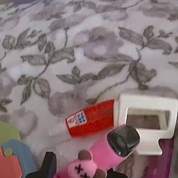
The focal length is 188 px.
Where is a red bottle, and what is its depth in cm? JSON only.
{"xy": [92, 122], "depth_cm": 17.1}
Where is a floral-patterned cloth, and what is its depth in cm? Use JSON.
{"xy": [101, 51], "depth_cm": 23.6}
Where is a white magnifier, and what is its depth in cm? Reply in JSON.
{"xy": [147, 122], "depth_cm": 17.4}
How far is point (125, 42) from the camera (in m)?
0.24
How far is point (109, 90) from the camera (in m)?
0.20
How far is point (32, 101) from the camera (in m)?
0.22
